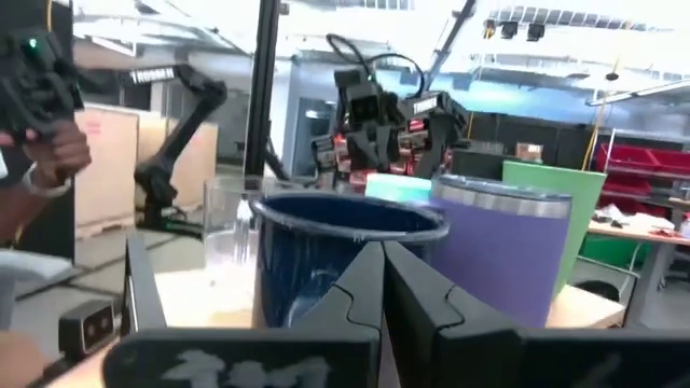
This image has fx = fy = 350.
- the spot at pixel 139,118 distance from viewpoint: 3.47 meters
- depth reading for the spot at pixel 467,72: 4.80 meters
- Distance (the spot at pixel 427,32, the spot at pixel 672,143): 3.38 meters
